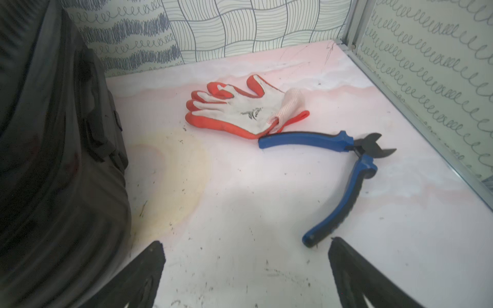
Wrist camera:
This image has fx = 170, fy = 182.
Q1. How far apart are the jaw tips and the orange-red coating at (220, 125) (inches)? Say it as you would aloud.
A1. seven inches

